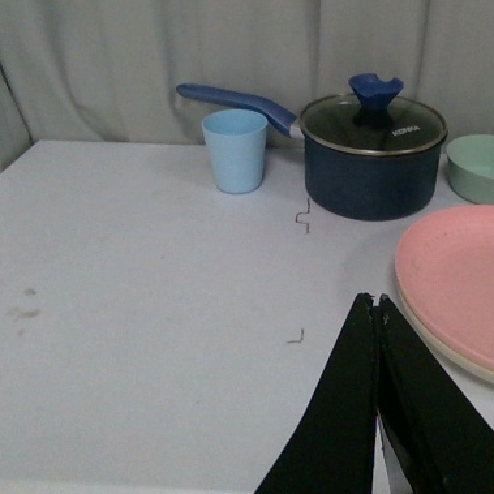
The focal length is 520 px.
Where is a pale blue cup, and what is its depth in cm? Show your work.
Position in the image: (235, 132)
Endpoints: (234, 110), (234, 193)
Span in the image = 193 − 110 = 83 px
Physical span ≈ 10.2 cm
Depth = focal length × physical span / span in the image = 520 × 10.2 / 83 = 63.9 cm
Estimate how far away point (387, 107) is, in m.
0.618
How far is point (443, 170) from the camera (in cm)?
68.2
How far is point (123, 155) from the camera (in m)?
0.708
